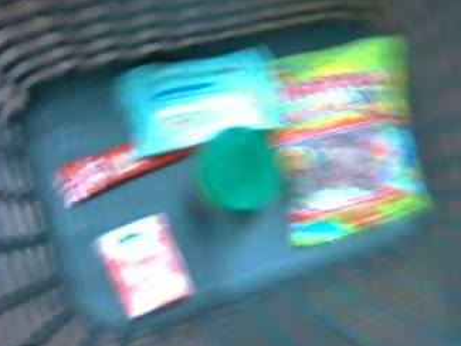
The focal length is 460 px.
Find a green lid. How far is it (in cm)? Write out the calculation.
Location: (237, 165)
Edges: (237, 128), (237, 210)
Apparent span = 210 − 128 = 82 px
Physical span ≈ 6.3 cm
Depth = focal length × physical span ÷ apparent span = 460 × 6.3 ÷ 82 = 35.3 cm
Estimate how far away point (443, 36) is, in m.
0.398
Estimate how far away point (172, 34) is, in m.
0.381
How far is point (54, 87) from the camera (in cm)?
39.8
